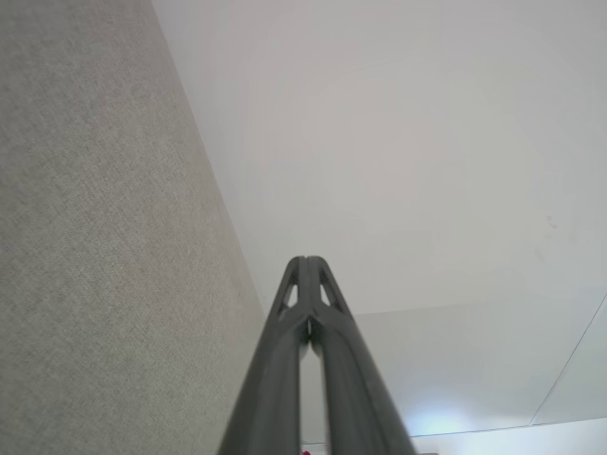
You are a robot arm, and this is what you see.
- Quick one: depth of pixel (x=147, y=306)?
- 236 millimetres.
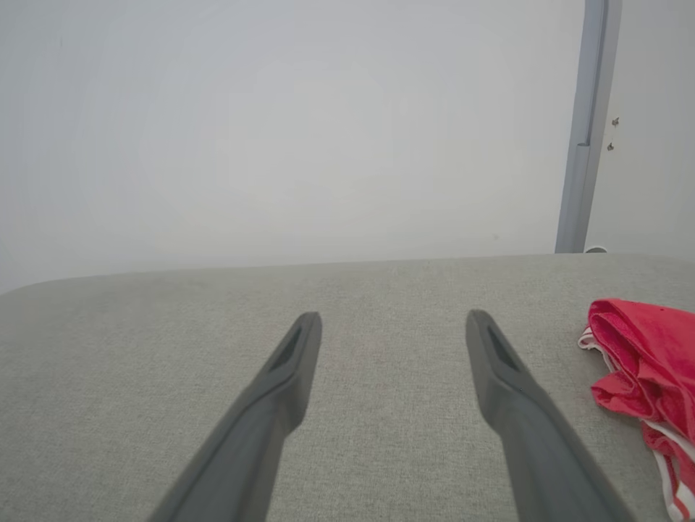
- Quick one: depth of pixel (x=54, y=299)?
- 567 millimetres.
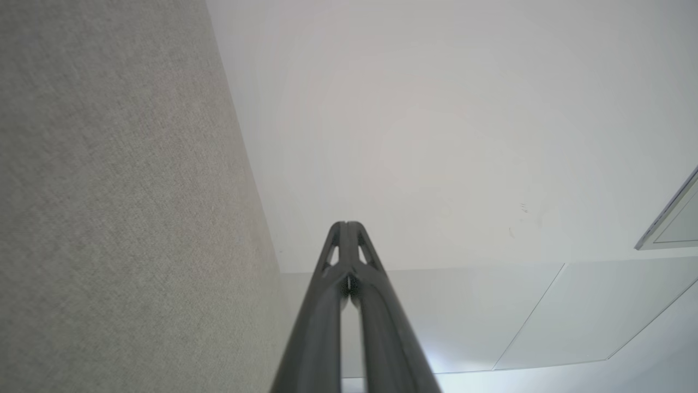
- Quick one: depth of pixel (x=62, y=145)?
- 135 millimetres.
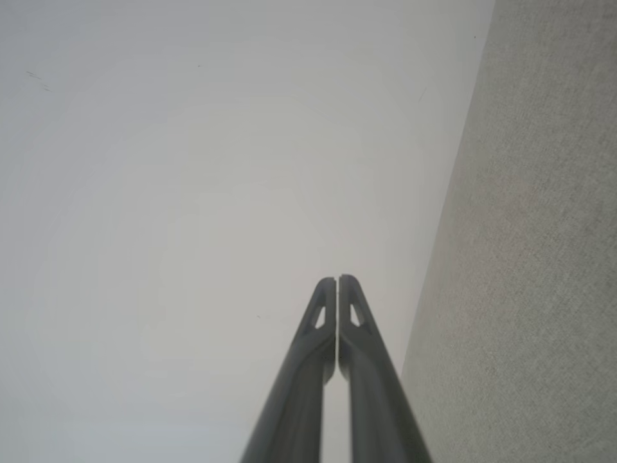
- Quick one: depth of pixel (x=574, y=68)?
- 181 millimetres.
